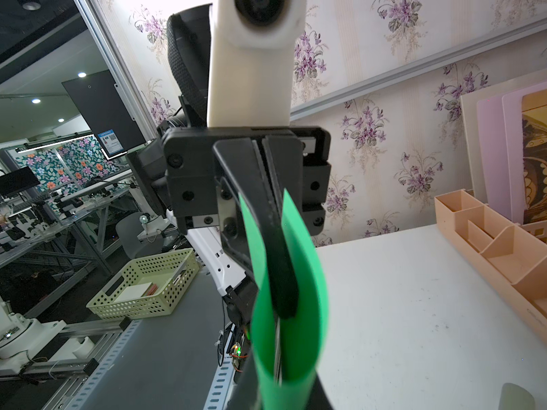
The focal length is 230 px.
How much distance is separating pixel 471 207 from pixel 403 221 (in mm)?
184

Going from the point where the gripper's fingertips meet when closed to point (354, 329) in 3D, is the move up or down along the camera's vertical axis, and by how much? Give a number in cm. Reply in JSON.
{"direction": "down", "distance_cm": 18.3}

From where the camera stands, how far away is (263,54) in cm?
11.8

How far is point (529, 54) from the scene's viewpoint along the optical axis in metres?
0.51

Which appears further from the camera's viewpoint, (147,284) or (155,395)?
(147,284)

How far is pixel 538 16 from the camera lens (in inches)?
18.41

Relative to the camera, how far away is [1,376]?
2.215ft

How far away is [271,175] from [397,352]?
444 mm

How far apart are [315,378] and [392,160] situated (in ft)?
2.24

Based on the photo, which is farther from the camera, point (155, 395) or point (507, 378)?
point (155, 395)

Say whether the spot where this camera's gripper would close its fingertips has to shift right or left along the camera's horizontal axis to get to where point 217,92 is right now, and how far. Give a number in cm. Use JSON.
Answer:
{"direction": "left", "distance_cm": 3.2}

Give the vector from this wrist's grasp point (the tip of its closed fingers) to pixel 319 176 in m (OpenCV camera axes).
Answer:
(0.029, -0.067, 0.051)

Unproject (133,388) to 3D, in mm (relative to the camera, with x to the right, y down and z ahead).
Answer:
(-310, 379, 511)

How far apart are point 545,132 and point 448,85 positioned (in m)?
0.22

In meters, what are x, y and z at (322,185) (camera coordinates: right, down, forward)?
(0.032, -0.012, 0.149)

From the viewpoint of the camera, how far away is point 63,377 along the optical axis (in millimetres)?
612

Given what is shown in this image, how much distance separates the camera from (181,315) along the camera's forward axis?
2.181ft

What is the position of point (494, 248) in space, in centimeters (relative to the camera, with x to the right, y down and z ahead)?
(43.3, 7.9, 45.0)

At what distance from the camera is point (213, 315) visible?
620 mm

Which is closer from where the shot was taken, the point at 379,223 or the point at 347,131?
the point at 347,131

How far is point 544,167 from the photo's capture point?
413 mm

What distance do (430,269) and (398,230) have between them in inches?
8.44

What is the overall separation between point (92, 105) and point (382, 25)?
2.797 feet

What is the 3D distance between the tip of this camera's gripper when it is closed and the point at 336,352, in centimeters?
41.6

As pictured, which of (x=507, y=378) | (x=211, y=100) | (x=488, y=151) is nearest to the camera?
(x=211, y=100)

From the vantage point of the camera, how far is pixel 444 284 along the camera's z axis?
47.9 centimetres

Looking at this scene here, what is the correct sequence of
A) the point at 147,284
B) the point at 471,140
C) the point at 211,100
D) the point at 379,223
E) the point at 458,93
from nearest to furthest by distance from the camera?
the point at 211,100 < the point at 471,140 < the point at 458,93 < the point at 379,223 < the point at 147,284
